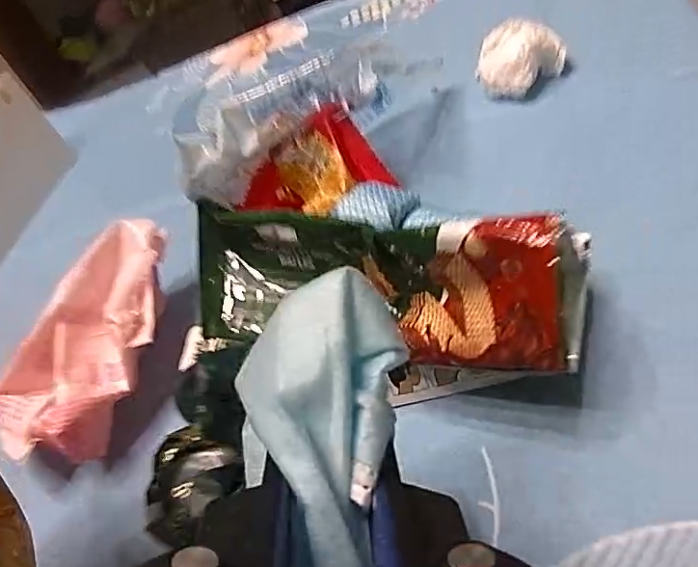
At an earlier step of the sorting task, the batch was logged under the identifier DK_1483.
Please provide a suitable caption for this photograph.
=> A gripper holds a piece of fabric above a pile of assorted packaging and crumpled items.
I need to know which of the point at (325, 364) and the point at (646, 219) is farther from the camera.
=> the point at (646, 219)
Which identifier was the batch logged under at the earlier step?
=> The batch was logged under the identifier DK_1483.
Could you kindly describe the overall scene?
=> A dark gripper is holding a light blue piece of cloth-like material over a light blue surface with a printed pattern. Around it lie shiny food packaging, clear plastic, a pink crumpled piece of material and a white crumpled ball.
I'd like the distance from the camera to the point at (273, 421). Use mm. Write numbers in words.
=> one hundred two millimetres
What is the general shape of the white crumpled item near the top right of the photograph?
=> It is roughly rounded, with an irregular, lumpy outline.
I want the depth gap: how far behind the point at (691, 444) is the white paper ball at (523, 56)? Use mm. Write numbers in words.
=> one hundred twenty-nine millimetres
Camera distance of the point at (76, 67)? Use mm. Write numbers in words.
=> two thousand eight hundred five millimetres
